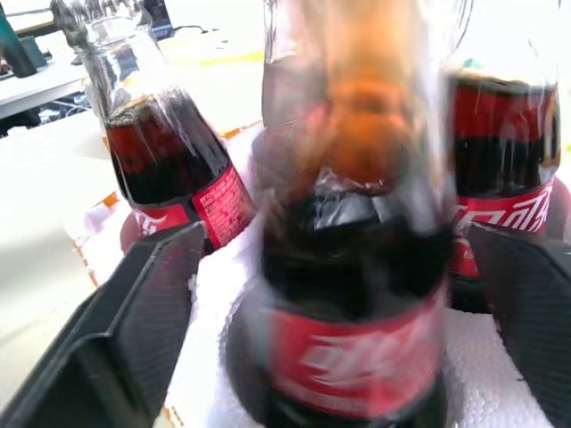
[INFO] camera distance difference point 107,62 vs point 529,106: 0.025 metres
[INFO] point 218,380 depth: 0.092 metres
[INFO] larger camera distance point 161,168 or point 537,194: point 161,168
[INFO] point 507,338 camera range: 0.077 metres
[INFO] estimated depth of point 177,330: 0.075 metres
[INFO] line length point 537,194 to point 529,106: 0.029 metres
